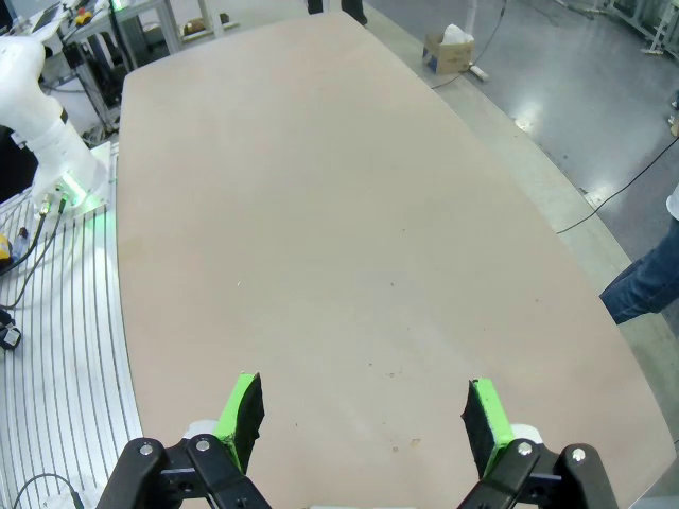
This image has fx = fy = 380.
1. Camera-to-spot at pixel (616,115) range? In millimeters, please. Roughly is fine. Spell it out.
two thousand twenty-five millimetres
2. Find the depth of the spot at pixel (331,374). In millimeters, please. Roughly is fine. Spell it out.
four hundred twelve millimetres
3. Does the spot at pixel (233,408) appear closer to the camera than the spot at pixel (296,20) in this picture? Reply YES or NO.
YES
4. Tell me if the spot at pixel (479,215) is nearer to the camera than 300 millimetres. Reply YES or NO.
NO
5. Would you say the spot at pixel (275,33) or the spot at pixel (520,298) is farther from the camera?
the spot at pixel (275,33)
